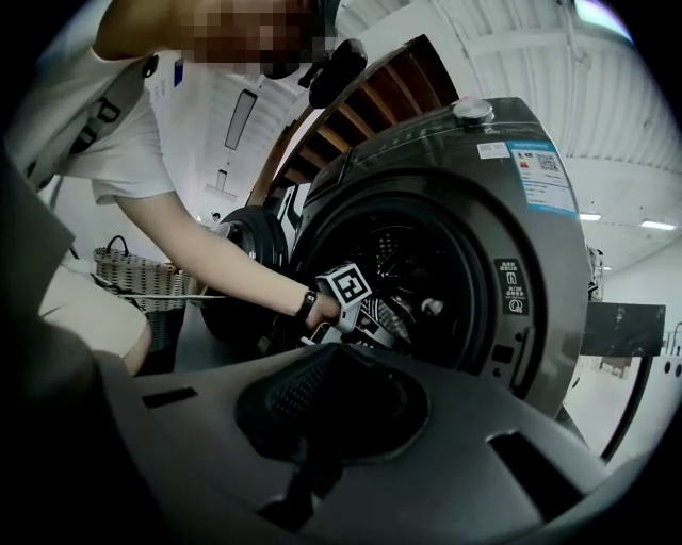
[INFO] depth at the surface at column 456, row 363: 0.134 m
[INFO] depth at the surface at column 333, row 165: 0.404 m
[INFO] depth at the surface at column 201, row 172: 2.954 m
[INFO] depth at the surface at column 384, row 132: 0.282 m
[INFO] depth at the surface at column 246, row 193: 4.152 m
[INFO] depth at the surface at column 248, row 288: 0.233 m
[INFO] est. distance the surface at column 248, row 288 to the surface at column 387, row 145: 0.363 m
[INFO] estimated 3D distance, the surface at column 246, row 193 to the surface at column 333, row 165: 5.047 m
